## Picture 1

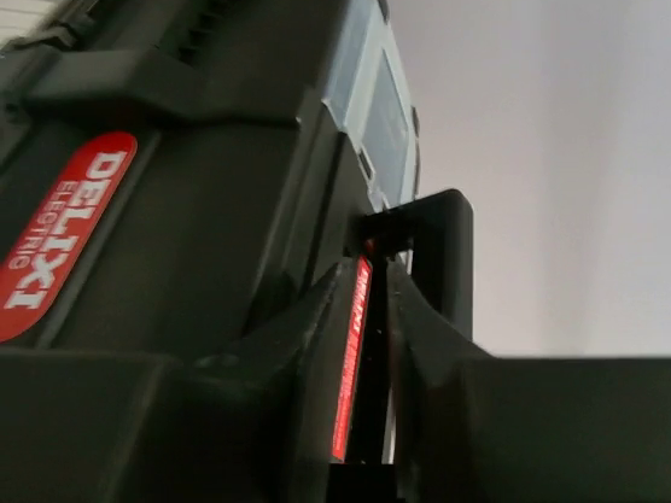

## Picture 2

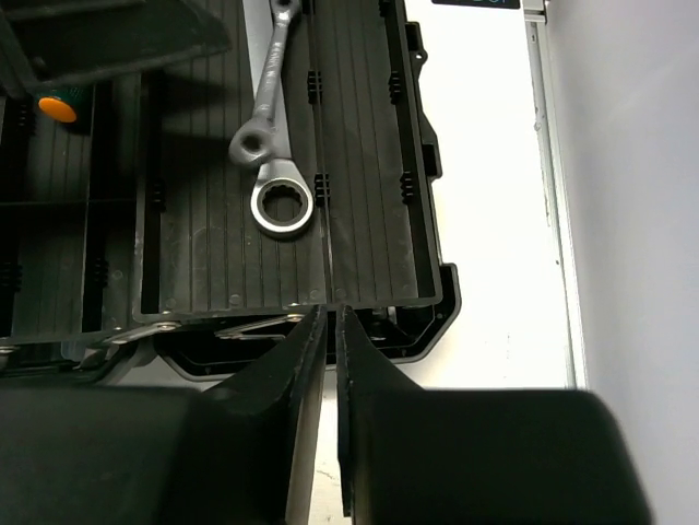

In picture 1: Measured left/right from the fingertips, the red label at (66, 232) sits 9.2 centimeters left.
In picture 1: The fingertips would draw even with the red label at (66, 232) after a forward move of 0.6 centimeters.
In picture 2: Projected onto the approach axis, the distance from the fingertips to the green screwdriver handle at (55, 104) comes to 17.7 centimeters.
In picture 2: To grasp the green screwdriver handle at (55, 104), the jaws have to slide left.
